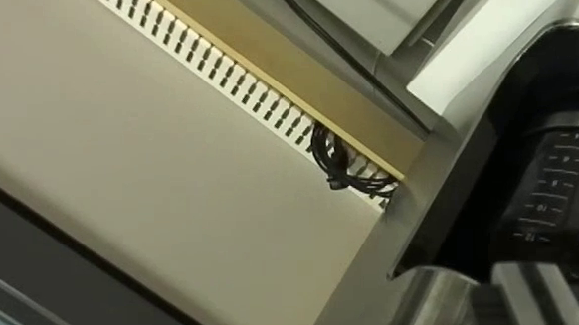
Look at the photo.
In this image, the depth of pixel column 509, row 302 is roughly 144mm.
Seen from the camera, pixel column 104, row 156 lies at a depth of 692mm.
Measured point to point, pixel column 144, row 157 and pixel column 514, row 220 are 403mm apart.
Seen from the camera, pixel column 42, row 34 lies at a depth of 724mm.
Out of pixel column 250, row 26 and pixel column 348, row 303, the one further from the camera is pixel column 250, row 26.
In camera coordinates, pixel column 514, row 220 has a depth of 391mm.
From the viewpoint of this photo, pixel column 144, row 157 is 701mm away.
